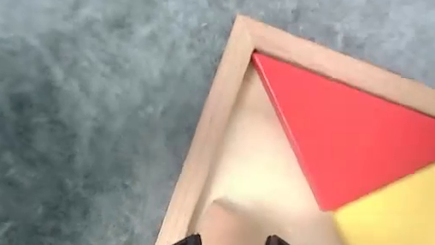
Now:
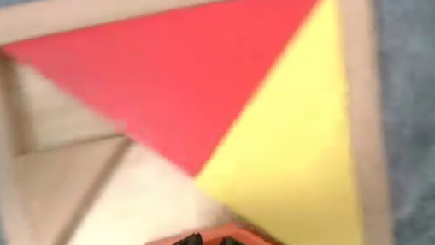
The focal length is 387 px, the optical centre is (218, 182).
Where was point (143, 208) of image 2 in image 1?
[286, 205]
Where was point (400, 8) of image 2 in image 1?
out of view
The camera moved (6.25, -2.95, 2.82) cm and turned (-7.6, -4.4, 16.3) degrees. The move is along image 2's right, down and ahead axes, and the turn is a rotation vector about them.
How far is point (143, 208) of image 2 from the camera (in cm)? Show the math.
Match in image 1: (286, 205)
Lens distortion: small
With the camera's turn undone = (286, 205) rotated by (7.6, 4.4, -16.3) degrees = (314, 129)
Shift in x = 314 − 143 = 171 px
Pixels from centre = 314 − 218 = 96 px
Depth = (focal length × move right − pixels from centre × move ahead) ÷ shift = (387 × 6.25 − 96 × 2.82) ÷ 171 = (2418.75 − 270.72) ÷ 171 = 2148.03 ÷ 171 = 12.6 cm
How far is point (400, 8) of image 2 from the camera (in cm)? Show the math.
Match in image 1: out of view, so can't triangulate
Depth ≈ 11.4 cm
